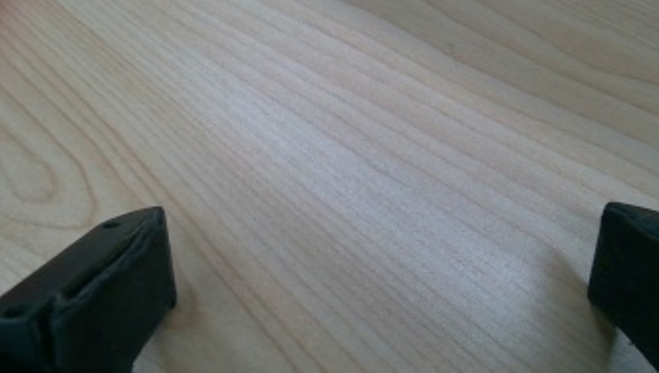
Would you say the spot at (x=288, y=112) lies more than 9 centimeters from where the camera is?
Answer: yep
